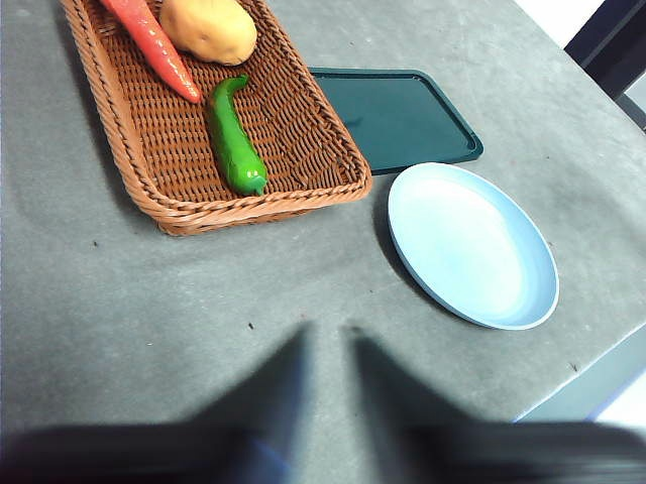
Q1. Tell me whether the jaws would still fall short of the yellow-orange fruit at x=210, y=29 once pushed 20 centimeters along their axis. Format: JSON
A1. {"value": true}

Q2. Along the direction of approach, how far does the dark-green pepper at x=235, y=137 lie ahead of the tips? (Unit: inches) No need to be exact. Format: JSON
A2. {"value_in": 10}

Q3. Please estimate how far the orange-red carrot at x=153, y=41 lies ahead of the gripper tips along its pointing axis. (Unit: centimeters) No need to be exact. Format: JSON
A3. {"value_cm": 30}

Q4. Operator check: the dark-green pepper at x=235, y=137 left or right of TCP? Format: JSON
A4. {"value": "left"}

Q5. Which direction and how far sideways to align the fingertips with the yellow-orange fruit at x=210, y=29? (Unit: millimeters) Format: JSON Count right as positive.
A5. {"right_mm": -109}

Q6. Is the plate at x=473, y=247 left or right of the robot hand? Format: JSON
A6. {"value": "right"}

